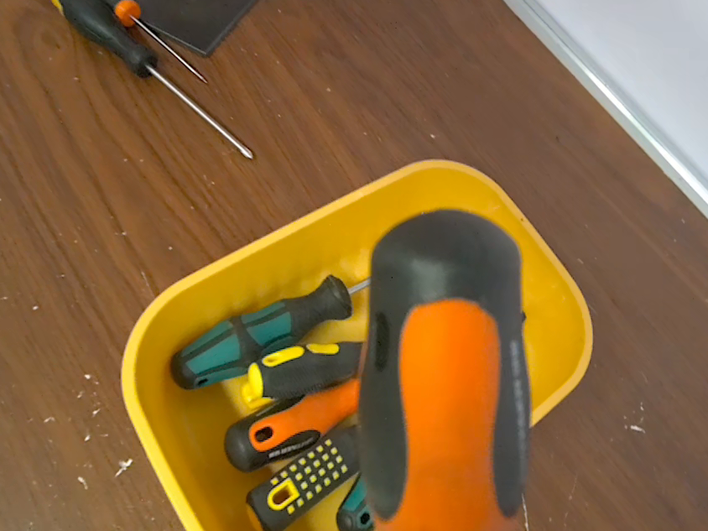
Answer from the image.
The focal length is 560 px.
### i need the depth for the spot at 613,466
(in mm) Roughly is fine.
The depth is 379 millimetres.

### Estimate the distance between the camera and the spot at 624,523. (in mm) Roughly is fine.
I'd estimate 363 millimetres.

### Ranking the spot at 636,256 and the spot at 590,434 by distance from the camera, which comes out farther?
The spot at 636,256 is more distant.

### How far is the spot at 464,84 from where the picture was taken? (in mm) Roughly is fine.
The depth is 528 millimetres.

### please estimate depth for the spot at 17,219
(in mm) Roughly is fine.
It's 405 millimetres away.

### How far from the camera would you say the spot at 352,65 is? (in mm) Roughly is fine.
517 millimetres, roughly.

